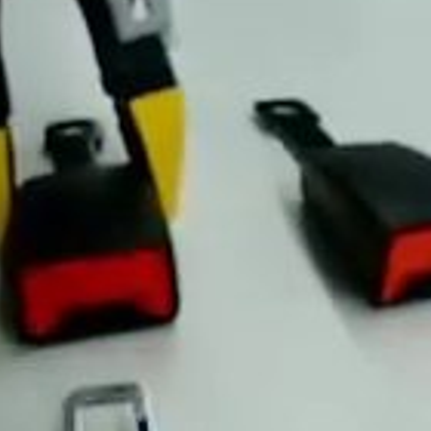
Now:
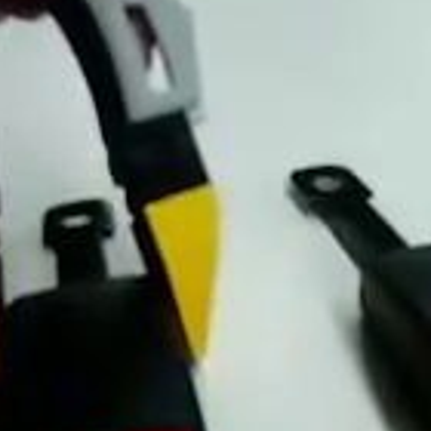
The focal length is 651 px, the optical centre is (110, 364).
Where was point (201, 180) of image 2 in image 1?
[173, 84]
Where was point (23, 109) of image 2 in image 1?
[30, 44]
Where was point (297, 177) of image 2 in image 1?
[259, 106]
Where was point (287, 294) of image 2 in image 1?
[245, 187]
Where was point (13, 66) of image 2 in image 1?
[20, 26]
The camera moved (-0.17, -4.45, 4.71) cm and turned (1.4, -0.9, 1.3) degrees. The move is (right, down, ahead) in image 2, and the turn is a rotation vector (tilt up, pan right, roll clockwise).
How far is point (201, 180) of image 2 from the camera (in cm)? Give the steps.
In image 1: (173, 84)
Lens distortion: too large to triangulate
Estimated depth: about 17.2 cm
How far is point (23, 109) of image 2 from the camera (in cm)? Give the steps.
In image 1: (30, 44)
Lens distortion: too large to triangulate
Estimated depth: about 35.9 cm
